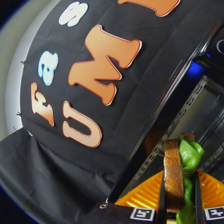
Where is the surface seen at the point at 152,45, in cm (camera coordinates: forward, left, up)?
(47.5, -12.9, 29.5)

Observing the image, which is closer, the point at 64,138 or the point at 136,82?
the point at 136,82

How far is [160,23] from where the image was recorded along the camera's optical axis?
43.3cm

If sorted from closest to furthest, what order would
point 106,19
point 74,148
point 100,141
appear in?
1. point 106,19
2. point 100,141
3. point 74,148

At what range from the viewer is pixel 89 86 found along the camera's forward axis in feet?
2.186

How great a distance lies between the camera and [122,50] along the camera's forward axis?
0.538 m

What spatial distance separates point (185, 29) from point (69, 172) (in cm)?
117.7

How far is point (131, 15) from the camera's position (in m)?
0.475

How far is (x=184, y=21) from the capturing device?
1.273 ft

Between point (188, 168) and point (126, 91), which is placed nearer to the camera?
point (188, 168)

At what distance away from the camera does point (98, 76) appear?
0.626m

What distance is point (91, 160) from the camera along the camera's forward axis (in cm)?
88.0

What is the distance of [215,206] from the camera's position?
0.053 metres

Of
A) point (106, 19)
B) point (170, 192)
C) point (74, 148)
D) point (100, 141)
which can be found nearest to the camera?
point (170, 192)

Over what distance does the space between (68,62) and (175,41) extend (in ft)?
1.770

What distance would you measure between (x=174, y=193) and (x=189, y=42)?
0.540 m

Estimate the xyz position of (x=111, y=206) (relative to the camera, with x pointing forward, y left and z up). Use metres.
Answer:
(0.074, 0.010, -0.068)

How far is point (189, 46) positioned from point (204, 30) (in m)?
0.103

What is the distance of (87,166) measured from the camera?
921 millimetres

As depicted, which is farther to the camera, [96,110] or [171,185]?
[96,110]

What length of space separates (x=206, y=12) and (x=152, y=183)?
0.638 metres

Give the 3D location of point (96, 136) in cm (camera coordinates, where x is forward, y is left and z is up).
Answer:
(76.9, 9.5, -14.5)

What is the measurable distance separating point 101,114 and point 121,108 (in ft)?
0.368
